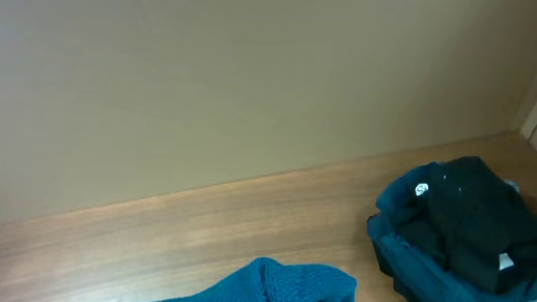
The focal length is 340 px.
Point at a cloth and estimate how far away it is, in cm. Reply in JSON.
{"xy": [456, 209], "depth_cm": 52.5}
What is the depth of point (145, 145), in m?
0.753
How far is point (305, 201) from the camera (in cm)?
78.9
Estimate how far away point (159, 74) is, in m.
0.625
